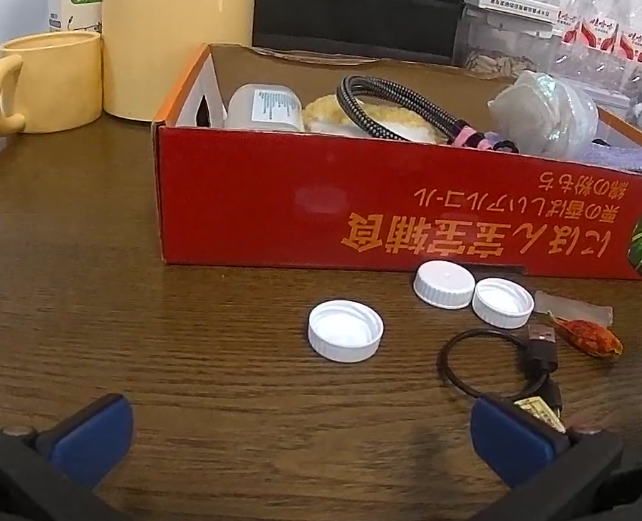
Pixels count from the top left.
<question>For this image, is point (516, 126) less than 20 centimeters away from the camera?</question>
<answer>No.</answer>
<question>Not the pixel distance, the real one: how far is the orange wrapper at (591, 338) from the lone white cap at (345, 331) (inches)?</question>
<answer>4.6 inches.</answer>
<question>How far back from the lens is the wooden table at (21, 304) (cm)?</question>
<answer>21.3 centimeters.</answer>
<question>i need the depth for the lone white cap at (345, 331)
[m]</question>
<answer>0.209 meters.</answer>
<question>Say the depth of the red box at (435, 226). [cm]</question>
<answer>25.3 centimeters.</answer>
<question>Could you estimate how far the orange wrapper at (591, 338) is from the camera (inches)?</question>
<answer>8.8 inches.</answer>
